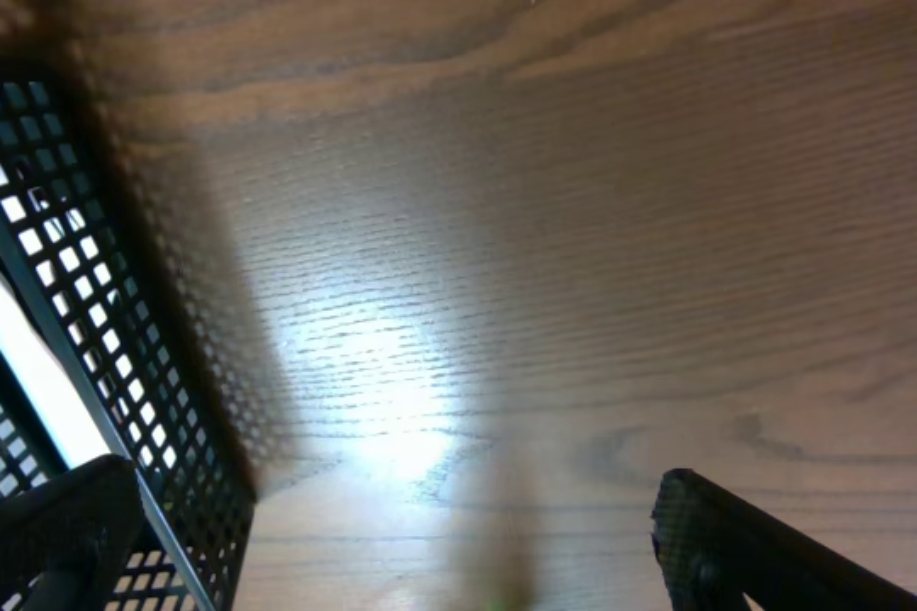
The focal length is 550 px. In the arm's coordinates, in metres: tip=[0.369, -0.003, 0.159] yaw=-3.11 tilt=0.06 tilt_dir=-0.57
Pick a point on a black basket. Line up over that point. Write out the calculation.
Black basket: at (11, 158)
Going straight down, the gripper lands at: (413, 235)
Error right in the picture ≈ -0.140 m
Error up in the picture ≈ 0.042 m
Picture right, in the arm's axes = (cos(yaw), sin(yaw)) = (cos(-3.11), sin(-3.11)) = (-1.000, -0.032)
Picture up, in the arm's axes = (-sin(yaw), cos(yaw)) = (0.032, -1.000)
Move = error right * picture right + error up * picture up = -0.140 * (-1.000, -0.032) + 0.042 * (0.032, -1.000) = (0.141, -0.038) m
New position = tip + move = (0.369, -0.003) + (0.141, -0.038) = (0.510, -0.041) m
Distance to move = sqrt(0.141^2 + (-0.038)^2) = 0.146 m
Lined up to begin with (within 0.02 m)? 0.146 >= 0.02, so no
